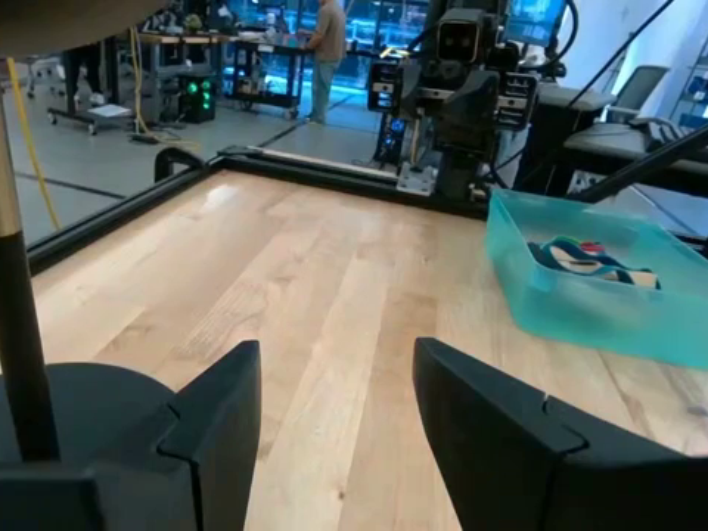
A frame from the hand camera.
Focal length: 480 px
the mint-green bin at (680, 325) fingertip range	417 mm
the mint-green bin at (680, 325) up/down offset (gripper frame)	down: 119 mm
